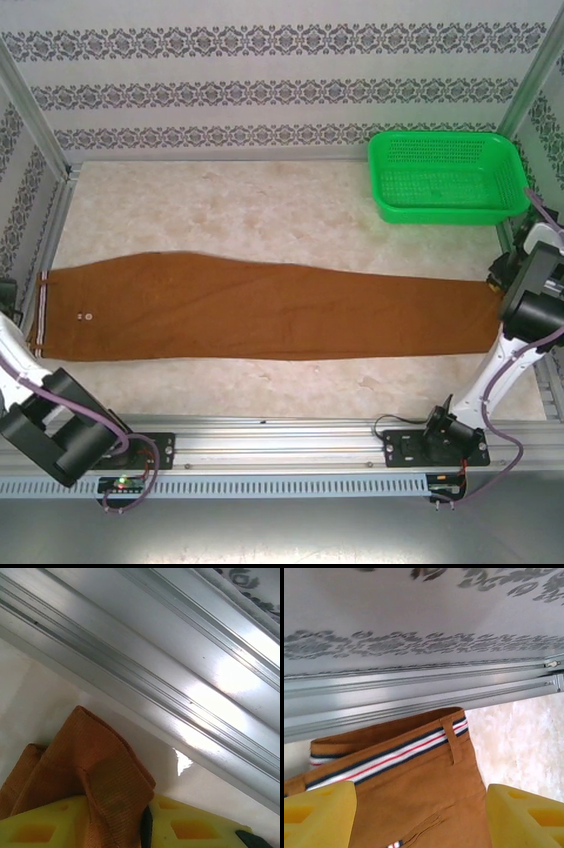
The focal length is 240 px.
Question: Sideways distance, fingertips to the leg hem @ (105, 767) in mm? No need to be exact.
Answer: 3 left

Question: What depth does the camera see the leg hem @ (105, 767) at in mm? No need to be exact.
Answer: 80

